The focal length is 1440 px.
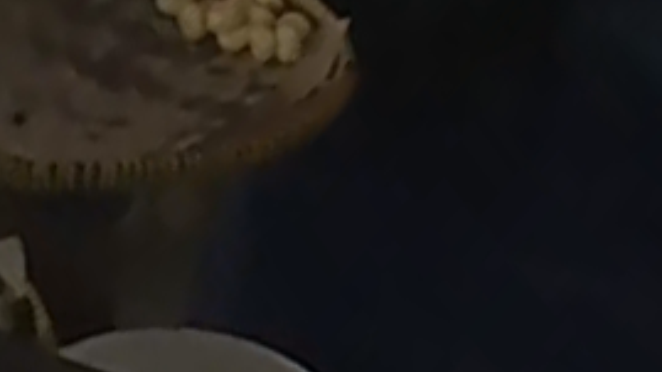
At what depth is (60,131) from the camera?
1.392 m

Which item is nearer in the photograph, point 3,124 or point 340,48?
point 3,124

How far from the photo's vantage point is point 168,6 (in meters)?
1.650

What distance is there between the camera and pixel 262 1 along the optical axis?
1635mm

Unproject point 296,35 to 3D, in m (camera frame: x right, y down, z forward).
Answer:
(-0.038, -0.165, 1.586)

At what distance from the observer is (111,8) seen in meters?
1.647

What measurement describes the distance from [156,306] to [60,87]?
24.7cm

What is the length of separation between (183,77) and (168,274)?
23.9cm

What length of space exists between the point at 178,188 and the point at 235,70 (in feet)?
0.704

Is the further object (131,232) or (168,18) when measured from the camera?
(168,18)

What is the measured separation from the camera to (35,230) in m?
1.429

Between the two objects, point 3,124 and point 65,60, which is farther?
point 65,60

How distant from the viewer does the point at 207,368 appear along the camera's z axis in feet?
4.016

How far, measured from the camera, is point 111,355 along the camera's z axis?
3.975ft

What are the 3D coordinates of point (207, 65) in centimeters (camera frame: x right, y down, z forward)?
(-13.6, -13.3, 158.1)

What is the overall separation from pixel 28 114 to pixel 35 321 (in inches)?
9.59

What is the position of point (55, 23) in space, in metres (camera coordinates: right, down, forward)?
(-0.314, -0.185, 1.635)

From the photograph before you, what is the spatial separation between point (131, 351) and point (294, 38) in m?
0.488

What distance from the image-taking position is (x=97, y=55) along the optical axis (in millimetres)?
1610

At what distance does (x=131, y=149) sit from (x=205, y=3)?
32.2 cm

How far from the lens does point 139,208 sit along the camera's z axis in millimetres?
1396
